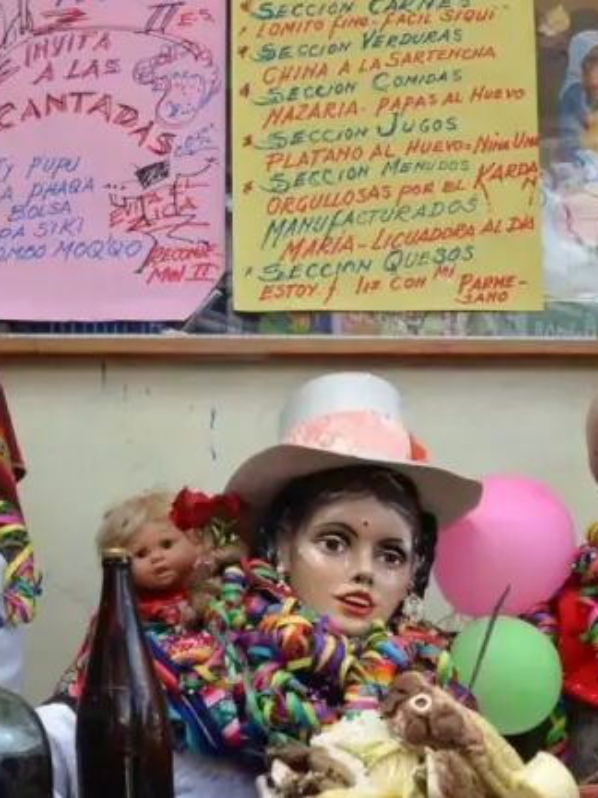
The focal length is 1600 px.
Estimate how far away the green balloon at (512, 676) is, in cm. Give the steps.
Endpoints: (506, 616), (506, 736)
True size ≈ 14.7 cm
Apparent size = 736 - 616 = 120 px
Depth = focal length * true size / apparent size = 1600 * 14.7 / 120 = 196.0 cm
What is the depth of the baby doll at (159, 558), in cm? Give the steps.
Endpoints: (122, 501), (196, 623)
True size ≈ 21.4 cm
Apparent size = sqrt((196 - 122)^2 + (623 - 501)^2) = 143 px
Depth = focal length * true size / apparent size = 1600 * 21.4 / 143 = 239.4 cm
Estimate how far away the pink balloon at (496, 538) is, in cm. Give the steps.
Endpoints: (436, 548), (576, 548)
True size ≈ 20.1 cm
Apparent size = 576 - 436 = 140 px
Depth = focal length * true size / apparent size = 1600 * 20.1 / 140 = 229.7 cm
